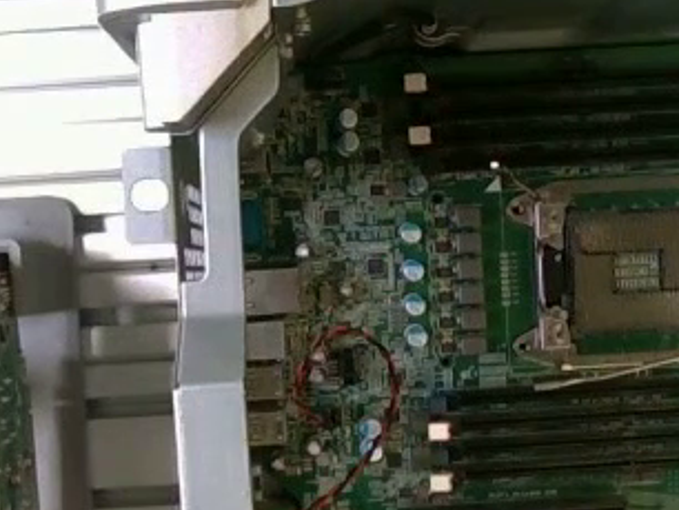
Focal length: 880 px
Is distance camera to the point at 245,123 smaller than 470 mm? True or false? true
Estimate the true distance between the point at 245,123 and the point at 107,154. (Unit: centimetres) 17.0
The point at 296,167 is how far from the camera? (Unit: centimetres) 35.9
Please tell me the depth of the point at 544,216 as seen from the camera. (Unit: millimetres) 357
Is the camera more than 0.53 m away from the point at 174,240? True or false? false
